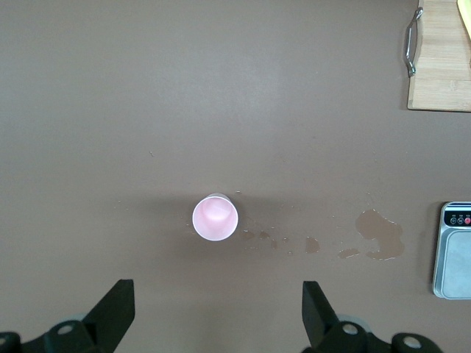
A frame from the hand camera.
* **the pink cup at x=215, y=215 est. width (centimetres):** 8
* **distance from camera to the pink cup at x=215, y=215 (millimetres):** 553
